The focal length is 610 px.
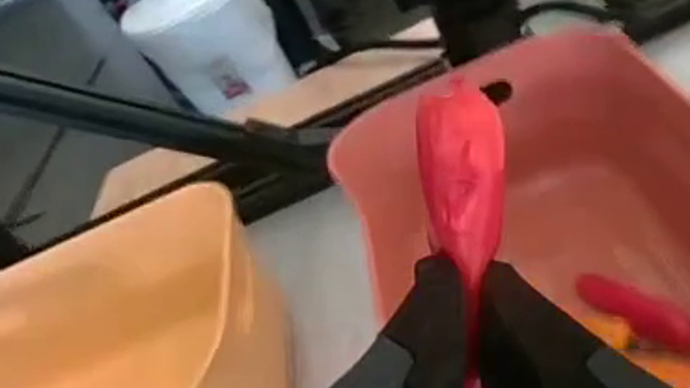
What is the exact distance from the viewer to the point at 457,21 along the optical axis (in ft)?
1.181

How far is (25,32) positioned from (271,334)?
14.985ft

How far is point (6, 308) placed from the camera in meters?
0.340

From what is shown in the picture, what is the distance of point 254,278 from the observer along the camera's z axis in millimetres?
285

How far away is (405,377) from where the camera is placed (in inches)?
2.53

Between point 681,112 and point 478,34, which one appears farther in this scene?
point 478,34

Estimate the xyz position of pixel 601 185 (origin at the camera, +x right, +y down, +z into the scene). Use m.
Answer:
(0.129, -0.004, 0.291)

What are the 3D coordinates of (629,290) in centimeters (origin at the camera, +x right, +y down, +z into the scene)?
(11.7, 4.0, 23.7)

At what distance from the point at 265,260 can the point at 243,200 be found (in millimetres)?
55

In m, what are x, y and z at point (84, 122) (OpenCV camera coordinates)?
(-0.148, -0.042, 0.368)

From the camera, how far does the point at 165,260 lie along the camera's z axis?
1.087 ft

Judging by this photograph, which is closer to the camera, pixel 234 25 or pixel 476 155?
pixel 476 155

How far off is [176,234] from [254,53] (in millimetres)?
1954

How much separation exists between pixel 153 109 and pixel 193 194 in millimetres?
92

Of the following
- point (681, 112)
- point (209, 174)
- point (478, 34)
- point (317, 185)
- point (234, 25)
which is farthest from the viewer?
point (234, 25)

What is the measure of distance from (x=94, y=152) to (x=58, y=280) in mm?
2843

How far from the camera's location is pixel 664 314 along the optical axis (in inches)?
8.59

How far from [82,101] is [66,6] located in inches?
168.20

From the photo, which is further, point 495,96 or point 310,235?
point 310,235

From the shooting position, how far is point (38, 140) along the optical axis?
3425 millimetres

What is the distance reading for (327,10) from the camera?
2.723 metres

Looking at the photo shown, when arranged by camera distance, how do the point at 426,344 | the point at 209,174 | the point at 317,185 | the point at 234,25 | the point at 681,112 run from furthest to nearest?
the point at 234,25 → the point at 209,174 → the point at 317,185 → the point at 681,112 → the point at 426,344

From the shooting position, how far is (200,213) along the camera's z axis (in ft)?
1.042
